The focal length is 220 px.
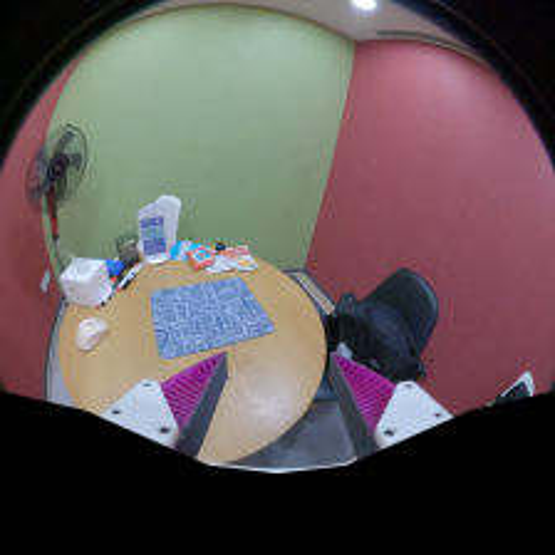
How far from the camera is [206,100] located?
0.965 meters

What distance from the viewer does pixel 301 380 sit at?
1.432 feet

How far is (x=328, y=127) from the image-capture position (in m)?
1.436

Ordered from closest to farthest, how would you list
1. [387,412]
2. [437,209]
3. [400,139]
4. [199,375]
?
[387,412] < [199,375] < [437,209] < [400,139]

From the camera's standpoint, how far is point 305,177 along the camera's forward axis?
64.46 inches

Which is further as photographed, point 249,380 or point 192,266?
point 192,266

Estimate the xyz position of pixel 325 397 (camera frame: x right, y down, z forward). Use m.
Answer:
(0.188, 0.476, 0.744)

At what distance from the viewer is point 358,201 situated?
1496mm

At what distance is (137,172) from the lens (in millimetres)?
1045

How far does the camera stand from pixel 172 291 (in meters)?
0.592

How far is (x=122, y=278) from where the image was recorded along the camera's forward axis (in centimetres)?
56.7

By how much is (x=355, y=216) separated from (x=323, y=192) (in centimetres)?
43.3

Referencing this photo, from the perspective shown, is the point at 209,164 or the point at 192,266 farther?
the point at 209,164

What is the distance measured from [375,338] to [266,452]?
0.834 meters

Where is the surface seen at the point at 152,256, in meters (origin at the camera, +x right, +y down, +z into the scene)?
(-0.445, -0.072, 0.675)

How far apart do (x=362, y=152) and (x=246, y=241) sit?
3.883ft

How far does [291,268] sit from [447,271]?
1.471 m

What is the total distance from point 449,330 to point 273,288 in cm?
110.6

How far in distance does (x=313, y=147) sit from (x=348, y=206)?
562mm

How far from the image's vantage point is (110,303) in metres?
0.487

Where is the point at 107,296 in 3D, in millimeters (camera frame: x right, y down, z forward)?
(-500, 57, 487)

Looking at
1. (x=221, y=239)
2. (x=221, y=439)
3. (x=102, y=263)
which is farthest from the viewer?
(x=221, y=239)

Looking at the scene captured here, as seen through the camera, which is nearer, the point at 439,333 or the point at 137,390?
the point at 137,390
